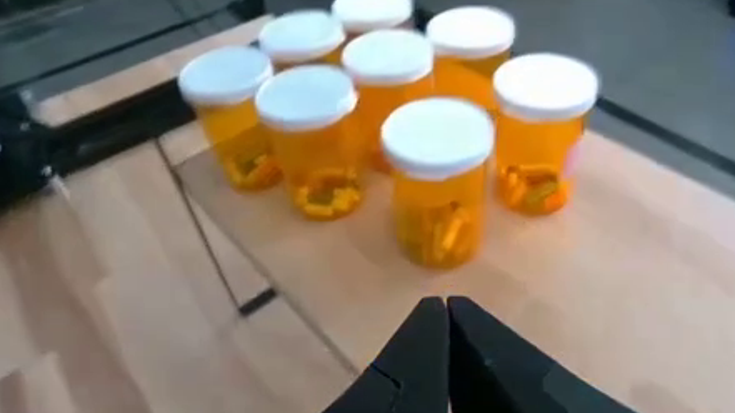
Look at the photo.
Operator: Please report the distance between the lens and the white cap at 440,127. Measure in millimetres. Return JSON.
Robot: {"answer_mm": 219}
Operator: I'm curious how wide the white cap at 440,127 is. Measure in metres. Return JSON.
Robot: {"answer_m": 0.044}
